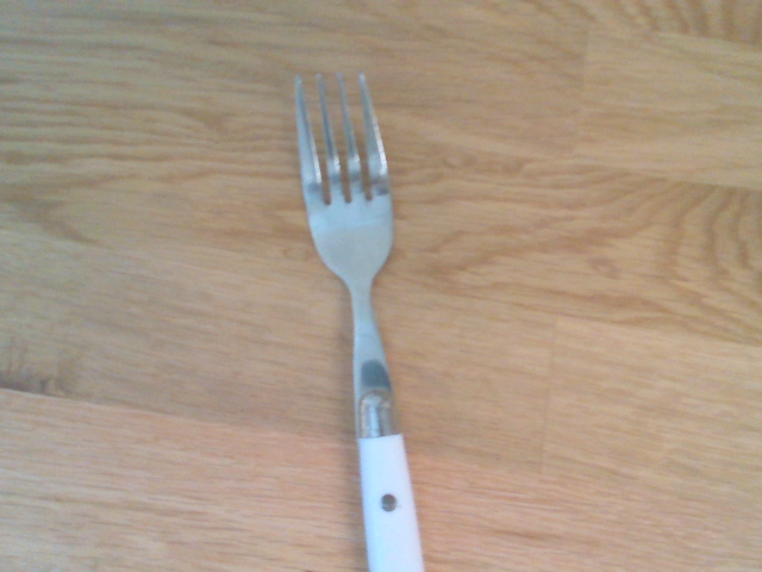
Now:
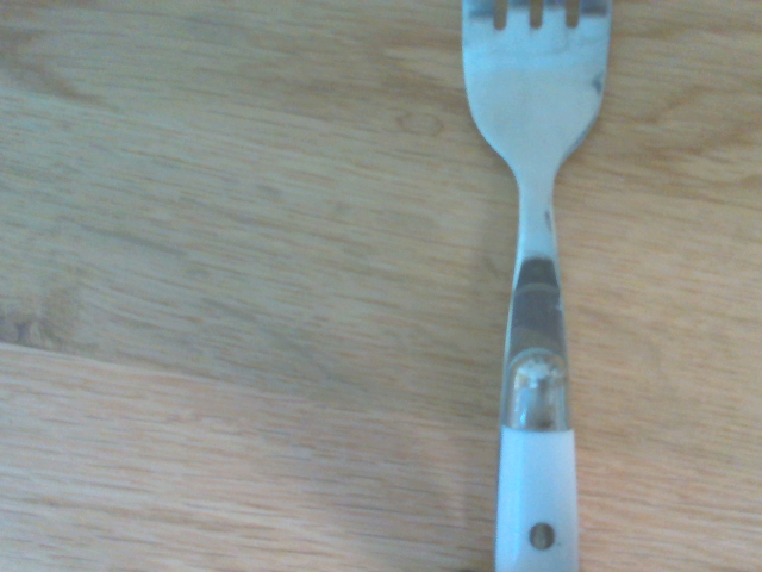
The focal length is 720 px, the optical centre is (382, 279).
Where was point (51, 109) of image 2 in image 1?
[68, 246]
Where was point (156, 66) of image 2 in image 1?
[135, 220]
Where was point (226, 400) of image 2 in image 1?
[175, 428]
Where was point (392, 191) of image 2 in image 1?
[281, 293]
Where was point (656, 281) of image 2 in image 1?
[443, 345]
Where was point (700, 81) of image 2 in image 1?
[463, 226]
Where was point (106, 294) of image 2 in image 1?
[99, 362]
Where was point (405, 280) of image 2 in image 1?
[290, 348]
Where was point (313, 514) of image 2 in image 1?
[231, 501]
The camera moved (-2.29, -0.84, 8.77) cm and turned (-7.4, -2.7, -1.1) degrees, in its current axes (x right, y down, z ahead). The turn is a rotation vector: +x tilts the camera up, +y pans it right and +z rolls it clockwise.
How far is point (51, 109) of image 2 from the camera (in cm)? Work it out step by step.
In image 1: (68, 246)
Lens distortion: small
Corrected for the turn = (68, 246) rotated by (7.4, 2.7, 1.1) degrees = (105, 148)
Disparity in x = 105 - 51 = 54 px
Pixels from centre = 105 - 382 = -277 px
Depth = (focal length * move right - pixels from centre * move ahead) / disparity = (720 * (-2.29) - (-277) * 8.77) / 54 = (-1648.8 - (-2429.29)) / 54 = 780.49 / 54 = 14.5 cm
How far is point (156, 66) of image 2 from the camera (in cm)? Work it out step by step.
In image 1: (135, 220)
Lens distortion: small
Corrected for the turn = (135, 220) rotated by (7.4, 2.7, 1.1) degrees = (170, 122)
Disparity in y = 122 - 66 = 56 px
Pixels from centre = 122 - 279 = -157 px
Depth = (focal length * move down - pixels from centre * move ahead) / disparity = (720 * (-0.84) - (-157) * 8.77) / 56 = (-604.8 - (-1376.89)) / 56 = 772.09 / 56 = 13.8 cm
